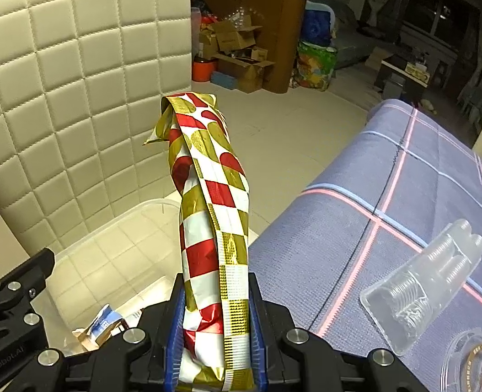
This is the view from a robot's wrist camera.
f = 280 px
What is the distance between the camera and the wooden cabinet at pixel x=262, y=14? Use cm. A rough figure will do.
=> Roughly 186 cm.
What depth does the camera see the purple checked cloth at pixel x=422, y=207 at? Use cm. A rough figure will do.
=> Roughly 25 cm from the viewpoint.
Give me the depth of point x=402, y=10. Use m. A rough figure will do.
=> 3.93 m, roughly.
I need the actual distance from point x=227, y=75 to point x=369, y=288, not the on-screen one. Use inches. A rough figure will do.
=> I'd say 86 in.
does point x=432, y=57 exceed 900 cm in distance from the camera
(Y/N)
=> N
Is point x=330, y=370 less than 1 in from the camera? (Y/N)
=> N
